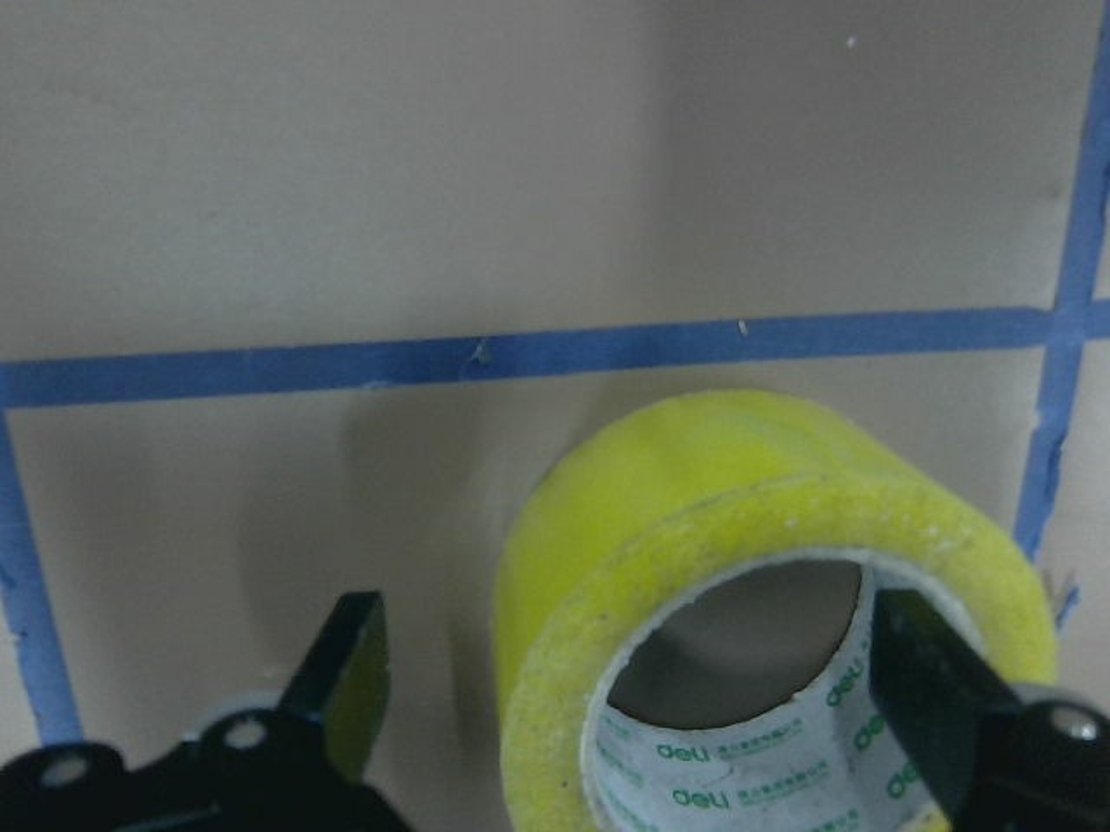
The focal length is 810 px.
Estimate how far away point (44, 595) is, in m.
0.178
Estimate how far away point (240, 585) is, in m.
0.184
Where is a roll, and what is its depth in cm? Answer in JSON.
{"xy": [703, 489], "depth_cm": 14.5}
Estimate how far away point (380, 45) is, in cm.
15.4
